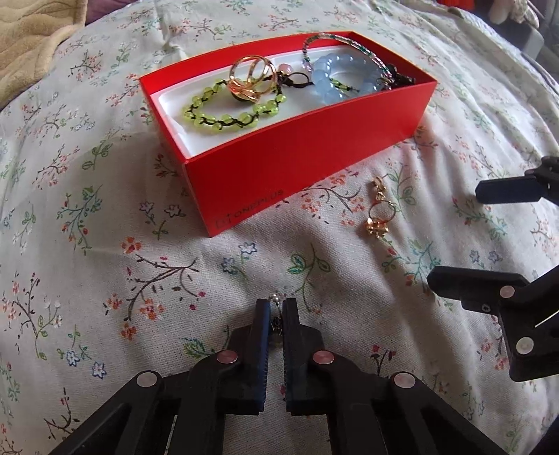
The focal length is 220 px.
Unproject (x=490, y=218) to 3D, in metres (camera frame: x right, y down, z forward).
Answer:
(0.163, -0.013, 0.149)

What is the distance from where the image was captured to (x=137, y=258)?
0.122 m

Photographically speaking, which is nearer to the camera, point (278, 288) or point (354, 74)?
point (278, 288)

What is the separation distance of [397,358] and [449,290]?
0.044 meters

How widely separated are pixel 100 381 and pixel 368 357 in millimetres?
140

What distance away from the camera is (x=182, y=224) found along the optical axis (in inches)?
5.39

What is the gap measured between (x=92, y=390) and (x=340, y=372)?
12.8cm

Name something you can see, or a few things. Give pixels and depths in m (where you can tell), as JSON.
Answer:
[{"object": "blue bead bracelet", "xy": [344, 77]}, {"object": "gold earring", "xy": [378, 184], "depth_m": 0.159}, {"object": "gold ring", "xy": [250, 82]}, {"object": "beige blanket", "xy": [35, 38]}, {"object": "red box", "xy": [300, 157], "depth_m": 0.125}, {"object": "green bead bracelet", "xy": [230, 112]}]

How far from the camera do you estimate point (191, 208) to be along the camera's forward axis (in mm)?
142

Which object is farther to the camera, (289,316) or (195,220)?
(195,220)

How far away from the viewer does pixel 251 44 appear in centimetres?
14.1

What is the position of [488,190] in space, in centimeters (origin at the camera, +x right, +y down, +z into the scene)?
(15.5, -3.4, 14.2)

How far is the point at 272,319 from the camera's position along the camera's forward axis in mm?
119

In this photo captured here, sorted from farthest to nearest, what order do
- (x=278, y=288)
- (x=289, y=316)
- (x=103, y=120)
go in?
(x=103, y=120)
(x=278, y=288)
(x=289, y=316)

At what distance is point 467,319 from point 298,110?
0.526ft

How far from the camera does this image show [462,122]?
19.7 cm

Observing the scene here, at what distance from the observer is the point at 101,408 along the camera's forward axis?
4.6cm

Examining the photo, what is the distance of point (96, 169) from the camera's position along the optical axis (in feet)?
0.483
